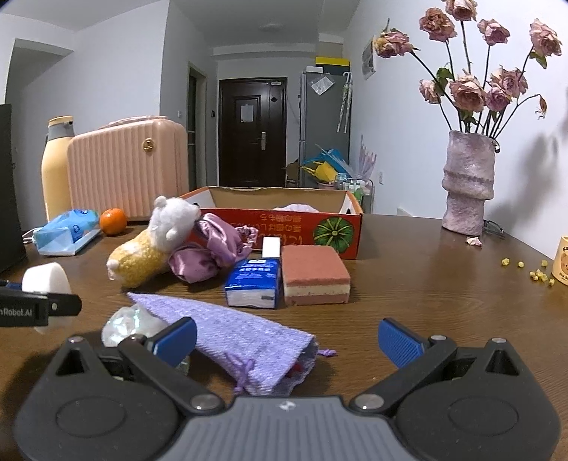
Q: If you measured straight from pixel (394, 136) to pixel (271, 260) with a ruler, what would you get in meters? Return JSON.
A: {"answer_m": 1.59}
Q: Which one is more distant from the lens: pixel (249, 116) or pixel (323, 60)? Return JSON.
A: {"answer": "pixel (249, 116)"}
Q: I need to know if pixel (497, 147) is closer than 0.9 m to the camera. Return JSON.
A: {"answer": true}
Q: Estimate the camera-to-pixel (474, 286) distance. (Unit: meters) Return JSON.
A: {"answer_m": 0.32}
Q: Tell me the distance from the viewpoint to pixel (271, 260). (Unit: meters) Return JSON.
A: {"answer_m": 0.34}
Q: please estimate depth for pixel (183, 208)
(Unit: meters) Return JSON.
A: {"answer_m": 0.30}
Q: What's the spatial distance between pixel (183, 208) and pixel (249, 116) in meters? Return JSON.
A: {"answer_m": 4.71}
